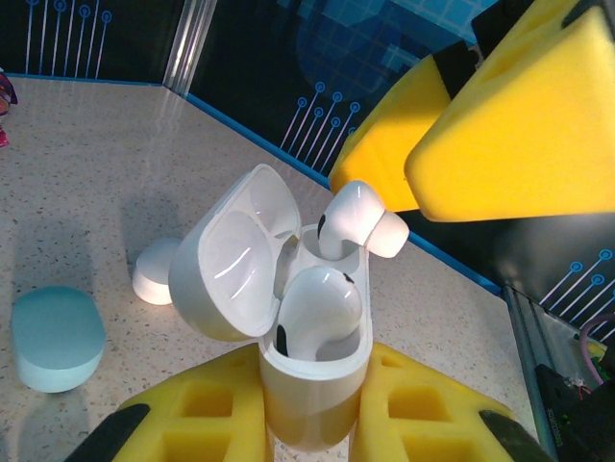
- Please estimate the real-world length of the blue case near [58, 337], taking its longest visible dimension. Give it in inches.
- 2.3 inches
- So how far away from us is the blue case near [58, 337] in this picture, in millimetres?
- 192 millimetres
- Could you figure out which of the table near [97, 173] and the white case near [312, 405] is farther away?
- the table
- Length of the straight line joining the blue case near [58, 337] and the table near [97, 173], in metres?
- 0.227 metres
